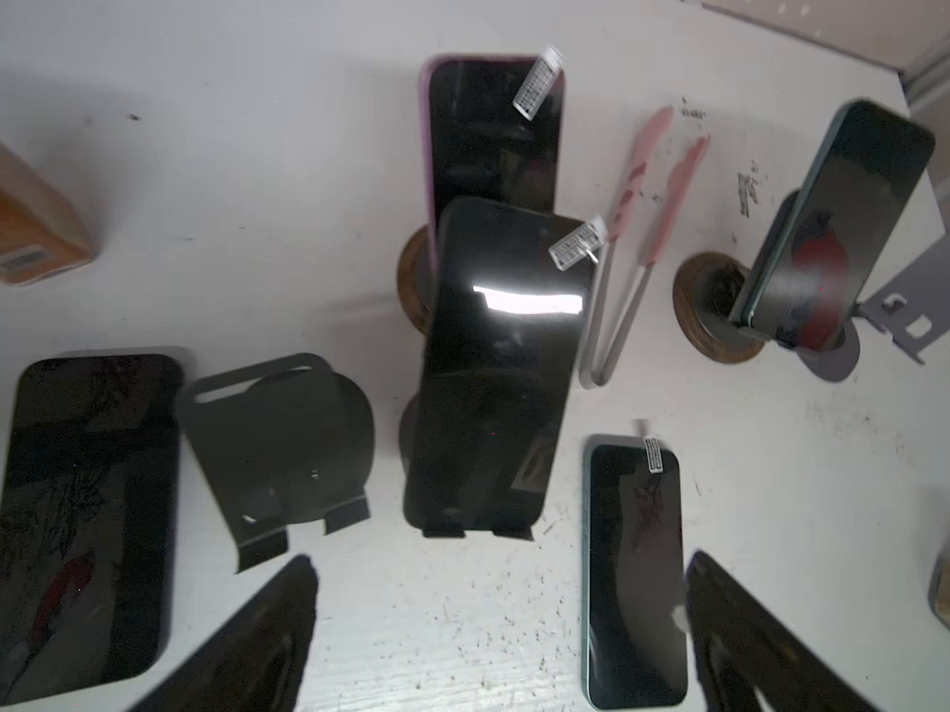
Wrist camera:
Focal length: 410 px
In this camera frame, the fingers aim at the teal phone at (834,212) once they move up.
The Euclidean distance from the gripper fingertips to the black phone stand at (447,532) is 11.4 cm.
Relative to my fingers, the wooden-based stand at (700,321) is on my right.
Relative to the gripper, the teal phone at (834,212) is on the right.
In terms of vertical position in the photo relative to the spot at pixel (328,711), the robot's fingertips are further up.
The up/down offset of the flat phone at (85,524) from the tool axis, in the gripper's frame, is 8.2 cm down.
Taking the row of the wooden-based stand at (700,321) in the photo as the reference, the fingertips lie below it.
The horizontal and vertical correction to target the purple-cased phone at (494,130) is 0.1 cm right and 8.2 cm up.
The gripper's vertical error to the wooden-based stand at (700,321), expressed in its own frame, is 5.2 cm down.
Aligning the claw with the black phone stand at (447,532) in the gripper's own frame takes 2.3 cm left and 8.1 cm down.
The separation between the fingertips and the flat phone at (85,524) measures 23.4 cm.
